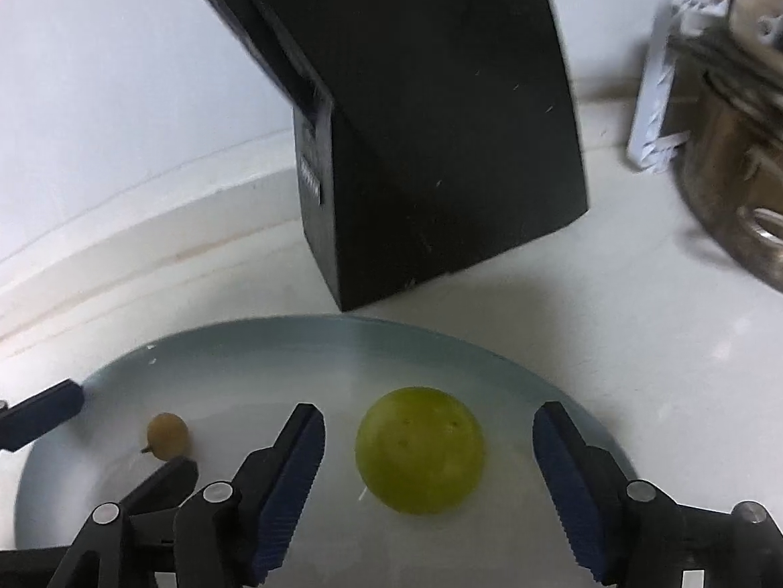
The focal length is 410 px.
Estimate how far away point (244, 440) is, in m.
0.17
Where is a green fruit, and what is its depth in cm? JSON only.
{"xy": [419, 446], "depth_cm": 12.9}
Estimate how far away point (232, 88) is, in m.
0.21
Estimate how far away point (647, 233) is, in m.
0.26
